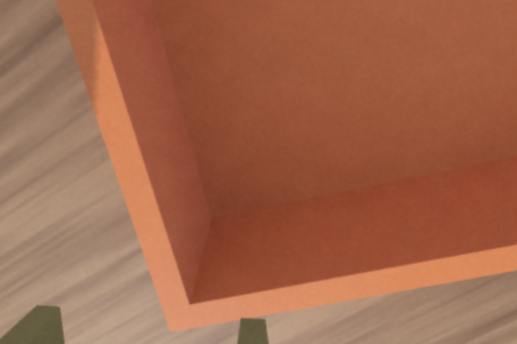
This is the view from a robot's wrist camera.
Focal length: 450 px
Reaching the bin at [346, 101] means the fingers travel 5.6 cm right, 5.0 cm up and 7.6 cm forward.
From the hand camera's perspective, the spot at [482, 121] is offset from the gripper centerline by 4.3 cm up.
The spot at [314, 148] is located 9.4 cm from the end effector's fingertips.
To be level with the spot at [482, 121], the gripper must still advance 7.8 cm.
